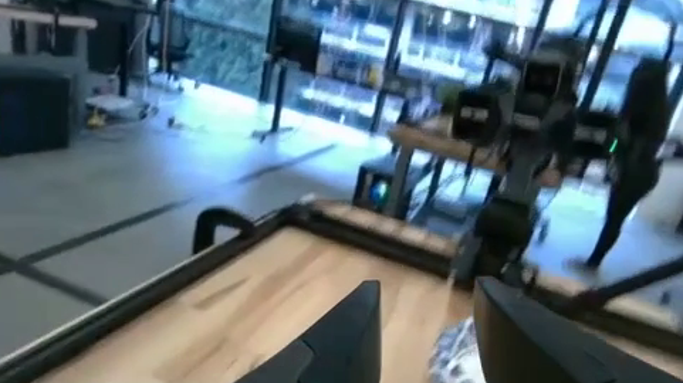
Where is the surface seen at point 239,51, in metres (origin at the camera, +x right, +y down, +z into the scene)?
(-1.044, -1.445, 4.979)

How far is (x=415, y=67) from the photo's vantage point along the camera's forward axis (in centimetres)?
454.0

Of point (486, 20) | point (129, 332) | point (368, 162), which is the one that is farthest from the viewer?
point (486, 20)

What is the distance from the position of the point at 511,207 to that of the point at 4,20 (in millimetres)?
3954

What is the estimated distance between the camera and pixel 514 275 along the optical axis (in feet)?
2.430

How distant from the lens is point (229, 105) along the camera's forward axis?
5.150 meters

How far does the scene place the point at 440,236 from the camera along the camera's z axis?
0.933 meters

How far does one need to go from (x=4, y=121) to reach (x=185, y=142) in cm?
128.9

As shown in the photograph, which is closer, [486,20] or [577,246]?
[577,246]

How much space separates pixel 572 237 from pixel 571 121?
3.457 metres

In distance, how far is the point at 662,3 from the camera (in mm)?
4014

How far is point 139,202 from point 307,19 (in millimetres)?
2720

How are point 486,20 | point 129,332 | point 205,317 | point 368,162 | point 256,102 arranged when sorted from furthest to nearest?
point 256,102 > point 486,20 > point 368,162 > point 205,317 > point 129,332

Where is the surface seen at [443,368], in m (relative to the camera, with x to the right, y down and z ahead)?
(0.102, 0.175, 0.439)

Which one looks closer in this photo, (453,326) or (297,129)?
(453,326)

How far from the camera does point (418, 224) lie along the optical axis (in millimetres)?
2898

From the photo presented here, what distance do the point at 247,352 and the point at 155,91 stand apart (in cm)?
527.8

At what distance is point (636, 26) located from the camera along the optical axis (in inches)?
161.57

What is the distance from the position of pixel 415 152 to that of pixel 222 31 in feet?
10.894

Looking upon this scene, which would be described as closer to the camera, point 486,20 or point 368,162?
point 368,162

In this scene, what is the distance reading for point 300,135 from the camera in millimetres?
5122

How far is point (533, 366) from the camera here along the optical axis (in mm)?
68

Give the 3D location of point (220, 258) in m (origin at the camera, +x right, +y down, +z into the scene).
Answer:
(-0.170, 0.097, 0.670)
